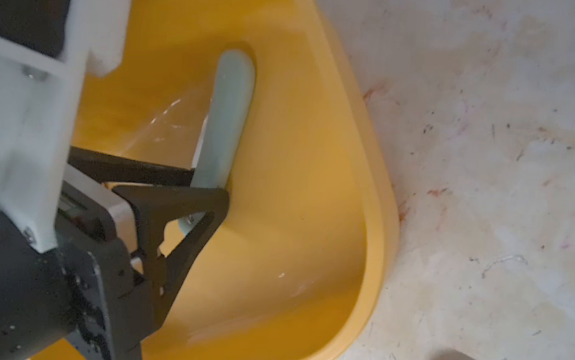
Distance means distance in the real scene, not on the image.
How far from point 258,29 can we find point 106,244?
127 mm

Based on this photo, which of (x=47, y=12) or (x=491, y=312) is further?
(x=491, y=312)

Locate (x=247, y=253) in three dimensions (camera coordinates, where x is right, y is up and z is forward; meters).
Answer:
(-0.023, -0.040, 0.234)

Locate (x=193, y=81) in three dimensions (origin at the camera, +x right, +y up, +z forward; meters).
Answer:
(-0.053, 0.049, 0.241)

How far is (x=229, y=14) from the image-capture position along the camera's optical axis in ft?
0.682

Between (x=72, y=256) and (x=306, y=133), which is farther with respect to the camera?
(x=306, y=133)

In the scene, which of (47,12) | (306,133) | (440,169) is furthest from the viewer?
(306,133)

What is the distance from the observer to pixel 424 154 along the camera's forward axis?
19.1cm

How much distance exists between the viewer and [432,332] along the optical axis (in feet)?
0.614

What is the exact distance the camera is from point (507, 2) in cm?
17.9

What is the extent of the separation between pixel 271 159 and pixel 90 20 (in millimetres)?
114

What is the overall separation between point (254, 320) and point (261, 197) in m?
0.065

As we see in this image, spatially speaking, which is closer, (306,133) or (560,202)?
(560,202)

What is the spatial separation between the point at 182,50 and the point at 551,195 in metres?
0.176

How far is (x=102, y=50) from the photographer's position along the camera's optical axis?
133mm

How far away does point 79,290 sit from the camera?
0.143 metres

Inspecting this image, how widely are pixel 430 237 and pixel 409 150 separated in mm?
37

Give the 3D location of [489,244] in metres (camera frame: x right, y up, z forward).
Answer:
(0.083, -0.027, 0.178)

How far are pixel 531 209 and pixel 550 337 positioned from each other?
48mm

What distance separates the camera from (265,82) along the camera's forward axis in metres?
0.227

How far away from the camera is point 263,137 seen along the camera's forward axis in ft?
0.749

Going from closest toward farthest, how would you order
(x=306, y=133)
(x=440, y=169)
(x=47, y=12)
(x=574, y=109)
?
(x=47, y=12), (x=574, y=109), (x=440, y=169), (x=306, y=133)

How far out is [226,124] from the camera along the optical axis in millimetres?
223
